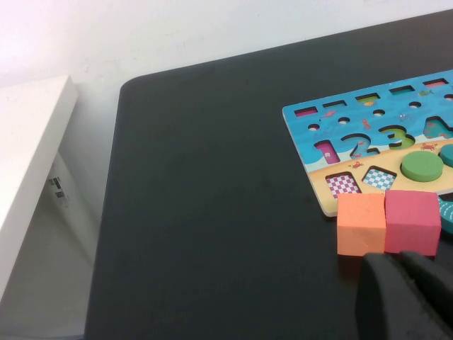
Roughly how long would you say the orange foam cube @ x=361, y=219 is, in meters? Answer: Roughly 0.046m.
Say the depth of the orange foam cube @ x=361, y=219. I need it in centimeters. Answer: Close to 30.6cm.
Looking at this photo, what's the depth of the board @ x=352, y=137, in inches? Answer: Around 16.8in.
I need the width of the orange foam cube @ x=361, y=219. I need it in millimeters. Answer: About 32mm.
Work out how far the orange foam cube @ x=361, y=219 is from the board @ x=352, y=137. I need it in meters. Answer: My estimate is 0.142m.
